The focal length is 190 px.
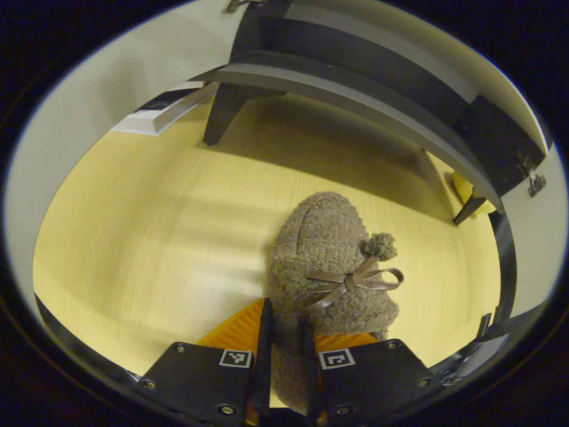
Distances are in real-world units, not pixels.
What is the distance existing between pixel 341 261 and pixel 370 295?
33 millimetres

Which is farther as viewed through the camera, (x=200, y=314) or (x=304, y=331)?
(x=200, y=314)

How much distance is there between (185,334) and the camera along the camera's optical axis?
0.110 m

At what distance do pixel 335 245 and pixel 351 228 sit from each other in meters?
0.025

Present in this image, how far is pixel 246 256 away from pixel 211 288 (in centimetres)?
4.5

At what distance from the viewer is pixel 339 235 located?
13.6cm

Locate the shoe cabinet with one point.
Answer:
[352,89]

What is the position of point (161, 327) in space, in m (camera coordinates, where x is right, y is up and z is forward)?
(-0.104, -0.110, 0.106)

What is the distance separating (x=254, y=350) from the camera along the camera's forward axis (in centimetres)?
6.8

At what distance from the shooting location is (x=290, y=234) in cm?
14.2

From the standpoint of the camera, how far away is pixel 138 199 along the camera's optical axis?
0.515ft

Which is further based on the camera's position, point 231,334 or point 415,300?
point 415,300

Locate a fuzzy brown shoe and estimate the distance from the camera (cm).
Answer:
[331,255], 12.2 cm

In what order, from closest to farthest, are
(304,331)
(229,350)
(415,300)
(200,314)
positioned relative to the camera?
(229,350), (304,331), (200,314), (415,300)

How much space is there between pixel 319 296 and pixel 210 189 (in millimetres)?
155

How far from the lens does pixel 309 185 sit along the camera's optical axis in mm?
227

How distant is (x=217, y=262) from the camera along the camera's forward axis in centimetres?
15.3

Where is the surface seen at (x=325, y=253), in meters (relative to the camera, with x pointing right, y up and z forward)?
(0.028, -0.031, 0.124)

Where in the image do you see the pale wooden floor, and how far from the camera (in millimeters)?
(150,237), 145 millimeters

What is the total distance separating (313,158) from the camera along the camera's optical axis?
0.837ft
